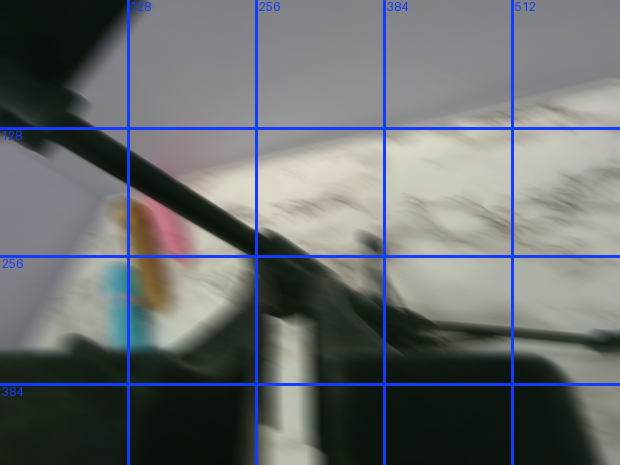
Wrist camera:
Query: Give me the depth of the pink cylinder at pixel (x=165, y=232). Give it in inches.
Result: roughly 19.7 inches
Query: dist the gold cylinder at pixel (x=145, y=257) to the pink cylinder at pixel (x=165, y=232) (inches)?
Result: roughly 1.7 inches
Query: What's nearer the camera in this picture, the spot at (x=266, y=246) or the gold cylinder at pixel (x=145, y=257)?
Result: the spot at (x=266, y=246)
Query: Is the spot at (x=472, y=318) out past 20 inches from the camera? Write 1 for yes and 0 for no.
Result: 0
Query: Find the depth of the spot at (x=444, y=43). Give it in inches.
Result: roughly 12.1 inches
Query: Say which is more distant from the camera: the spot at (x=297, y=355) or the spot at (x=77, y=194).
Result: the spot at (x=77, y=194)
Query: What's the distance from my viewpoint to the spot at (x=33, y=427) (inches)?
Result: roughly 1.2 inches
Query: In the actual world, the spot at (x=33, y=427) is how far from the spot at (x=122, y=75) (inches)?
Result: roughly 19.8 inches
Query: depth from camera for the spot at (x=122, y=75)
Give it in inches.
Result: roughly 17.5 inches
